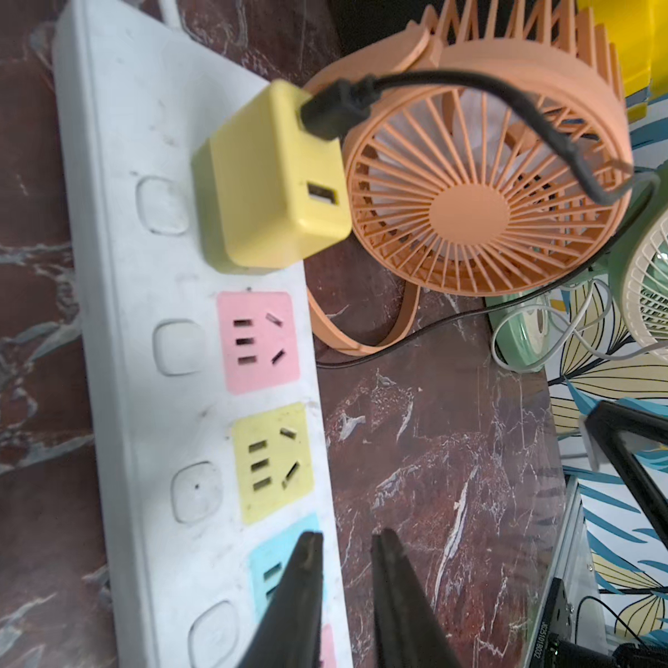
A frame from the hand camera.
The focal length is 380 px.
Hey, is the power strip within 1.6 in of your fingertips right now? (Y/N)
N

